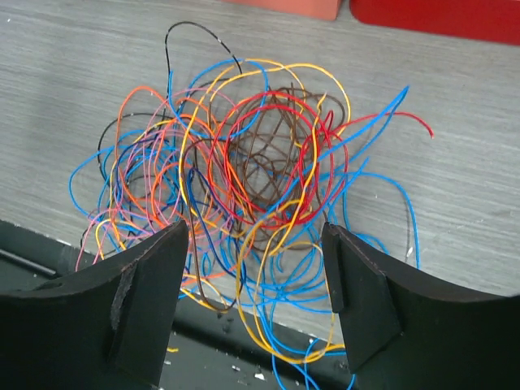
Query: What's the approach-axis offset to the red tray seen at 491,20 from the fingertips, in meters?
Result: Looks like 0.17 m.
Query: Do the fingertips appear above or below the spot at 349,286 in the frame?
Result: In the frame, the fingertips are above the spot at 349,286.
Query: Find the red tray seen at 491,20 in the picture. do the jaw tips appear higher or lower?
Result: The jaw tips are lower in the picture.
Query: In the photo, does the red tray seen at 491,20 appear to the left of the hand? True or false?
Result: false
